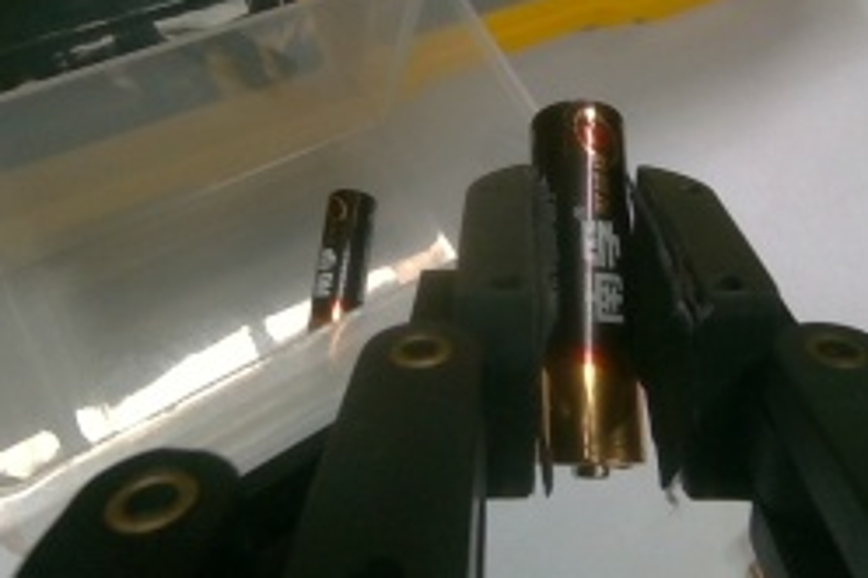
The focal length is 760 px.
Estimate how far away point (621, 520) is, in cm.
23.5
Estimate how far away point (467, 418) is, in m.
0.061
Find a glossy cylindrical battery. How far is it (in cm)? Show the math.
Position in the image: (589, 387)
Edge pixels: (580, 102), (594, 473)
Size in the image = √((594 - 580)² + (473 - 102)²) = 371 px
True size ≈ 4.5 cm
Distance = focal length · true size / size in the image = 760 · 4.5 / 371 = 9.2 cm
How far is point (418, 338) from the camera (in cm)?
7.0
